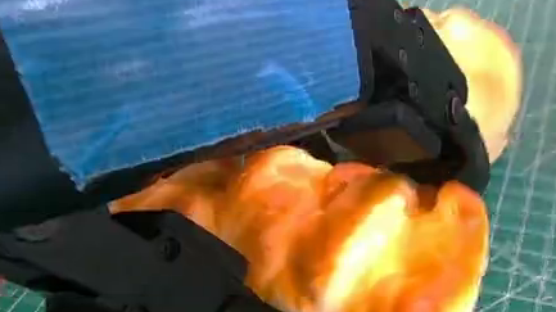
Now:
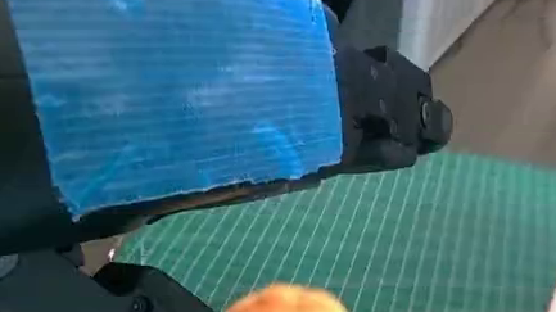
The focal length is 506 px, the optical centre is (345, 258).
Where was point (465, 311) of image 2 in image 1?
out of view
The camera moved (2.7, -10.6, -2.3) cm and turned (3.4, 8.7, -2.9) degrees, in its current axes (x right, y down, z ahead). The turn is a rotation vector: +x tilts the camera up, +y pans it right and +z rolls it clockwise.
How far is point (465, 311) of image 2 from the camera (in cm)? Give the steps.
In image 1: out of view, so can't triangulate
Estimated depth: about 28.2 cm
